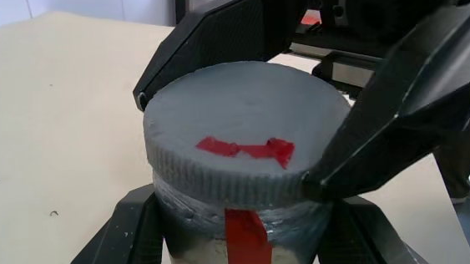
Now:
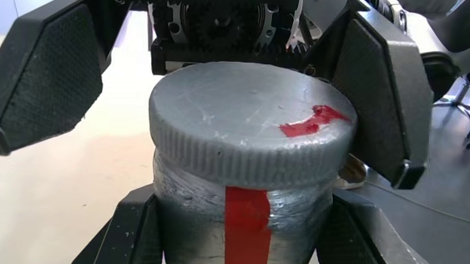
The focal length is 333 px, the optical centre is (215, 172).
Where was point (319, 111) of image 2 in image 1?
moved
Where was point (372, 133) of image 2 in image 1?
on the gripper
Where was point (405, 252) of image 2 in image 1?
on the gripper
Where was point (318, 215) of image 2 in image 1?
on the gripper
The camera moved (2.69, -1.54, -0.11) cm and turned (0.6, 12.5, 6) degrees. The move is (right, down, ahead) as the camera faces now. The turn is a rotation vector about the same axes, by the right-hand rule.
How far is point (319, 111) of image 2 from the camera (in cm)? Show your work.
Same point in image 1: it moved, so can't triangulate
Estimated depth ~ 7.0 cm
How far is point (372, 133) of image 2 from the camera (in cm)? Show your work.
Same point in image 1: it moves with the camera, so can't triangulate
Estimated depth ~ 7.1 cm
